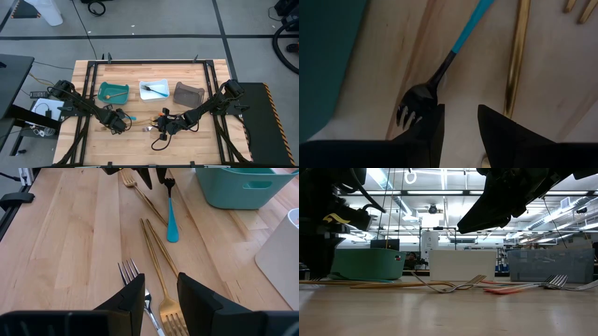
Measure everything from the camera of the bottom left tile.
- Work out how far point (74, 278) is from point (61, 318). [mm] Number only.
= 194
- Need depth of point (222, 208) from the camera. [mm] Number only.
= 308
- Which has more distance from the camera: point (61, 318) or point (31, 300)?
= point (31, 300)
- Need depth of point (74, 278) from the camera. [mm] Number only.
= 210
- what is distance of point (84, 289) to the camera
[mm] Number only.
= 200
